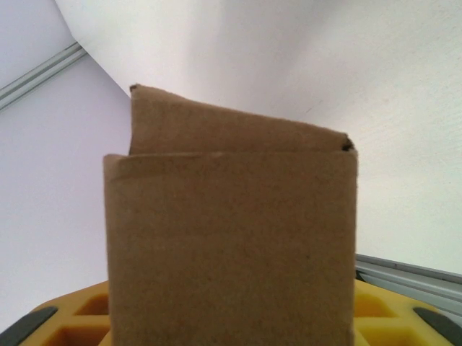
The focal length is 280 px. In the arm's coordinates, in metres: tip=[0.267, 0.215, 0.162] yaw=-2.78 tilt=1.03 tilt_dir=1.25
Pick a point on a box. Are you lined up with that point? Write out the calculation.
Box: at (231, 238)
Spot straight below the gripper: (456, 49)
Error right in the image ≈ -0.004 m
Error up in the image ≈ 0.049 m, after correcting for the viewing angle (in raw pixels, the point is below the landing spot)
Image right, in the arm's axes = (cos(yaw), sin(yaw)) = (cos(-2.78), sin(-2.78)) = (-0.935, -0.354)
Image up, in the arm's axes = (-sin(yaw), cos(yaw)) = (0.354, -0.935)
Move = error right × image right + error up × image up = -0.004 × (-0.935, -0.354) + 0.049 × (0.354, -0.935) = (0.021, -0.044) m
Target = tip + move = (0.267, 0.215) + (0.021, -0.044) = (0.288, 0.171) m
Length of the move = √(0.021² + (-0.044)²) = 0.049 m
Lined up (within 0.02 m)? 0.049 ≥ 0.02, so no
